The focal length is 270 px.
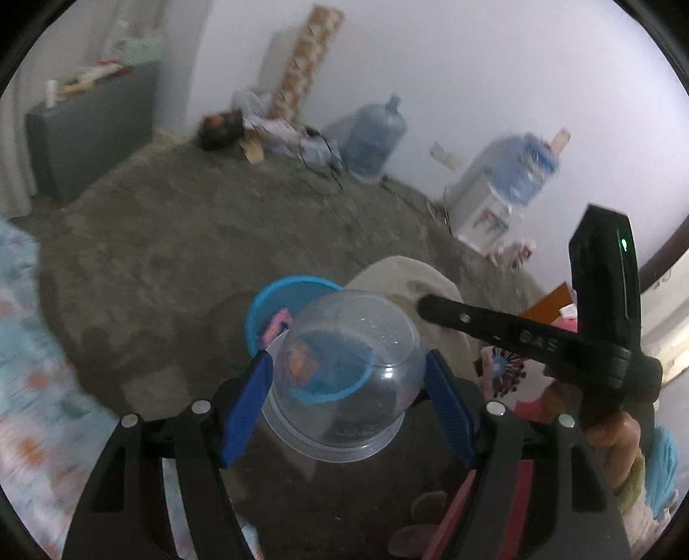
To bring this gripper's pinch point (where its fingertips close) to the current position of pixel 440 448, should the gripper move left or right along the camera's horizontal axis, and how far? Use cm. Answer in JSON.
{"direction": "right", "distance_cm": 28.2}

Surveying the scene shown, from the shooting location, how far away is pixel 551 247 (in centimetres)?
149.7

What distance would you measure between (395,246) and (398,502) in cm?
91.3

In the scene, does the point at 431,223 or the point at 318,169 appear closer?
the point at 318,169

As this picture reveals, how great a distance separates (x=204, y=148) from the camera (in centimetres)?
93.1

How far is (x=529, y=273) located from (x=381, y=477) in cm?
191.7

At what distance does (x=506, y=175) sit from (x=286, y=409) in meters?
1.545

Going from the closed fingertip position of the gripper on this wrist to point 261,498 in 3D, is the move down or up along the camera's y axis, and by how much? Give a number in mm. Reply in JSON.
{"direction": "down", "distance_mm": 408}

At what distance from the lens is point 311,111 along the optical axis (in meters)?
1.215

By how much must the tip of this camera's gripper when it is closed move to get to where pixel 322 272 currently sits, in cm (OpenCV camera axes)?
(-6.8, -8.8, 69.4)

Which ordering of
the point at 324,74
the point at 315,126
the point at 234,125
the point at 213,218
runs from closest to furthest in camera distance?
the point at 213,218 < the point at 234,125 < the point at 324,74 < the point at 315,126

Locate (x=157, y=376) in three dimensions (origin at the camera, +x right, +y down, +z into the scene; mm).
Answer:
(-420, 195, 466)

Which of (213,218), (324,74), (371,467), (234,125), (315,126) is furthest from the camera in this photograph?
(315,126)

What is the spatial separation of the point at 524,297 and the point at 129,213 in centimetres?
210.6

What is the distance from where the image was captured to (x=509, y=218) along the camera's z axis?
4.229ft

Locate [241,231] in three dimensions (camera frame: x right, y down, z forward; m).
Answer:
(-0.326, -0.185, 0.783)

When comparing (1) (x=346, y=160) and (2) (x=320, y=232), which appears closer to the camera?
(2) (x=320, y=232)

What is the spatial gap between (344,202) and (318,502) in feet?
3.494

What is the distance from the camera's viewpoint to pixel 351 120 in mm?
1235

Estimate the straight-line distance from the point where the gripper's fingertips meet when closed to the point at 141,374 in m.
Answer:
0.581

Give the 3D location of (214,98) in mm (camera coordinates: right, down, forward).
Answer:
(-636, -939, 927)

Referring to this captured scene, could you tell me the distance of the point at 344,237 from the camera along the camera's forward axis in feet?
3.159

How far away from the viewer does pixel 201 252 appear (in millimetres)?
683

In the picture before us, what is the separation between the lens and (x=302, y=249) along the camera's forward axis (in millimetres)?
844

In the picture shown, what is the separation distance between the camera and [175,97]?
740mm

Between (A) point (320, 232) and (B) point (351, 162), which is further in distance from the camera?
(B) point (351, 162)

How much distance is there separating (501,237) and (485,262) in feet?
0.656
